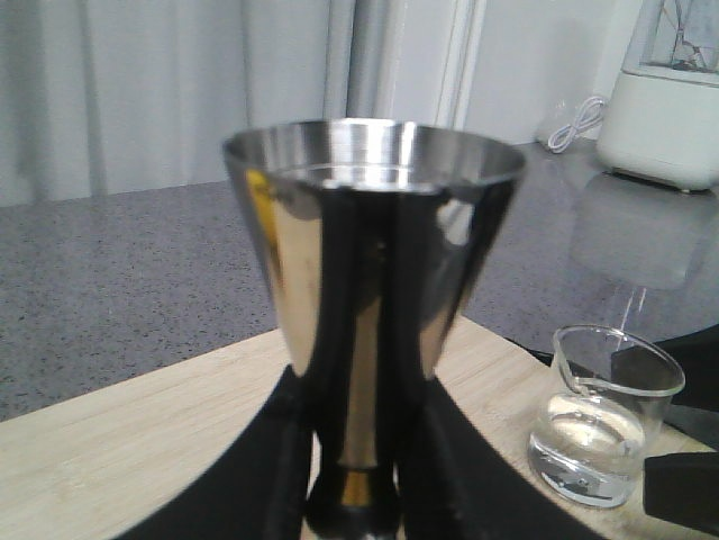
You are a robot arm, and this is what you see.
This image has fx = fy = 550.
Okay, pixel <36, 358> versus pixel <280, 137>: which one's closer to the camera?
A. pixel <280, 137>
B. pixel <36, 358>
A
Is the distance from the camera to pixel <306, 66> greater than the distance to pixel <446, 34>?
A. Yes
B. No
B
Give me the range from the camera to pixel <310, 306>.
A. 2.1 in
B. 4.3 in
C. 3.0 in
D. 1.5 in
C
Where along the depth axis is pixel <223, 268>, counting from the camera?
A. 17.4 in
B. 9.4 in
A
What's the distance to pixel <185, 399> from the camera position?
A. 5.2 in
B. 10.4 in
B
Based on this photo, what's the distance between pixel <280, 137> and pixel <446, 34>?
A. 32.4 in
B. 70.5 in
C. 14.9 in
A
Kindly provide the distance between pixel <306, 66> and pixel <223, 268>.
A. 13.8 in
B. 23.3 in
A
